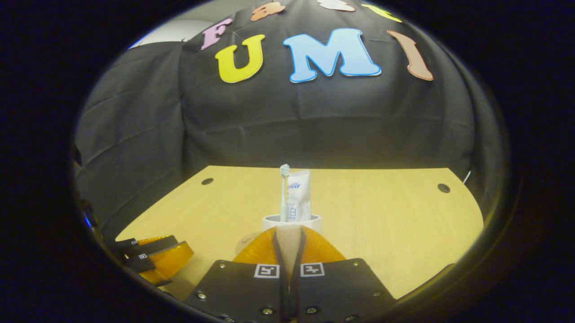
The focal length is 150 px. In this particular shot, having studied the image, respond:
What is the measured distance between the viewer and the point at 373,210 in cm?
27.9

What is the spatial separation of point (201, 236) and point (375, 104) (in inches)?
27.56

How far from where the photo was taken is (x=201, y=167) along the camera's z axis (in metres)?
0.84

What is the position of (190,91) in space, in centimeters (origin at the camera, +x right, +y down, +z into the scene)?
(-63.2, -54.4, 64.9)

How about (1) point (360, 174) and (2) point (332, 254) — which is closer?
(2) point (332, 254)

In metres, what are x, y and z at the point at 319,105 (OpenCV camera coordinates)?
(0.120, -0.269, 0.508)

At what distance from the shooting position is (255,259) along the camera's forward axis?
7.9 centimetres

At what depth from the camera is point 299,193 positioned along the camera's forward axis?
0.15 meters

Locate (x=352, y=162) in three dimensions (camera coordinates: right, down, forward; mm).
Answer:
(260, -15, 545)

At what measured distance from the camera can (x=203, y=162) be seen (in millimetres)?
832

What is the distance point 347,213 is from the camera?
29.3 cm

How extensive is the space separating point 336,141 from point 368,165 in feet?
0.57

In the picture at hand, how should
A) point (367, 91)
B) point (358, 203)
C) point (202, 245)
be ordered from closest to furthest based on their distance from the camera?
point (202, 245), point (358, 203), point (367, 91)

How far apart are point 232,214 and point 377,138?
0.56 m

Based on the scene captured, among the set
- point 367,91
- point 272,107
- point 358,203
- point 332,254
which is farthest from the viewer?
point 272,107

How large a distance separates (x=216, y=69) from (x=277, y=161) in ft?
2.30

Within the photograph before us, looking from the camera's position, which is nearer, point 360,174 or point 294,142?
point 360,174

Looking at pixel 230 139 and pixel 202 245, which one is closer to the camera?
pixel 202 245

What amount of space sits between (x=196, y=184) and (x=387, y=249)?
2.166 feet

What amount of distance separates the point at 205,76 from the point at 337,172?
3.011ft

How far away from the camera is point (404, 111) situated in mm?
368

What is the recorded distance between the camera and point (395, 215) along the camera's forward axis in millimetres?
241

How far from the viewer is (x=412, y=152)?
0.42 m
